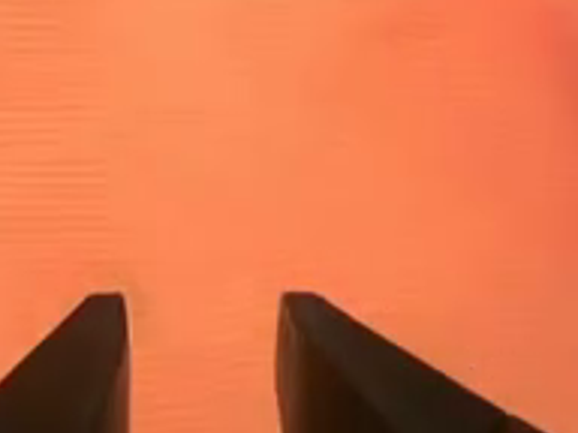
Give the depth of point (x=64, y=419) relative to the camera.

around 7.3 cm

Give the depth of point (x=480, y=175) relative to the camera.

around 16.7 cm

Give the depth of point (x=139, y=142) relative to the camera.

around 17.2 cm

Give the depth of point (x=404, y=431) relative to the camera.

around 7.6 cm

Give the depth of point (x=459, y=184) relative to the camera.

around 16.7 cm

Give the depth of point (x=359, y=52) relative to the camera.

around 17.4 cm

